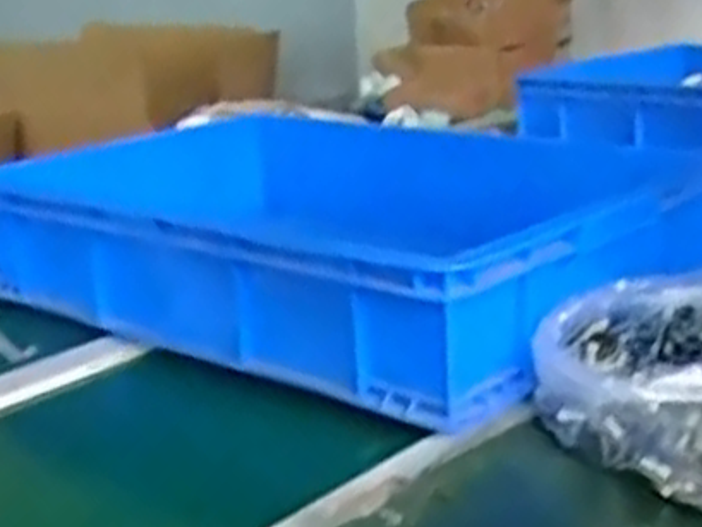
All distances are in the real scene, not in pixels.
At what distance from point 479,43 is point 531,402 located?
1.46 m

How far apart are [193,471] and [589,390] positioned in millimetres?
343

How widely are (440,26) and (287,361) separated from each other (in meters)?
1.41

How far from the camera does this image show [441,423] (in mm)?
755

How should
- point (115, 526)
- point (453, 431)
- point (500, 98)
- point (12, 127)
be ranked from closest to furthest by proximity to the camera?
point (453, 431) < point (115, 526) < point (500, 98) < point (12, 127)

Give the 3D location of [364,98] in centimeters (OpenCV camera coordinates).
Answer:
(2.6, -31.0, 217.5)

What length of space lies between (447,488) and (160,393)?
0.32m

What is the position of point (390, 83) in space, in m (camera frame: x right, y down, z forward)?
(0.072, -0.331, 2.126)

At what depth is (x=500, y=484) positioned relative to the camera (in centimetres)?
70.8

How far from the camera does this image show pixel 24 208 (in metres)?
1.01

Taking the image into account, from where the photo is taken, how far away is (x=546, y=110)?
1.57 metres

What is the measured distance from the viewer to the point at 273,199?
1337mm

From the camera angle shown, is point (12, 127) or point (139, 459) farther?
point (12, 127)

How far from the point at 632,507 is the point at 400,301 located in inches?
7.49

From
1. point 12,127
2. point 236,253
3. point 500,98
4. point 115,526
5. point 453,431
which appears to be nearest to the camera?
point 453,431

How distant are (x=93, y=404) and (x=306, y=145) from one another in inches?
20.21

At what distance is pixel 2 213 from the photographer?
1037mm

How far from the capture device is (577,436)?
742 mm

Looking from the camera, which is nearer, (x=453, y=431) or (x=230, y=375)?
(x=453, y=431)

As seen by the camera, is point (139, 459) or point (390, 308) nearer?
point (390, 308)

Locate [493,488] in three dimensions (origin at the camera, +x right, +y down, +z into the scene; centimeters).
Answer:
(8.5, 13.5, 69.8)

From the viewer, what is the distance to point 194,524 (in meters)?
0.93

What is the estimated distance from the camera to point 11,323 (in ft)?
3.55
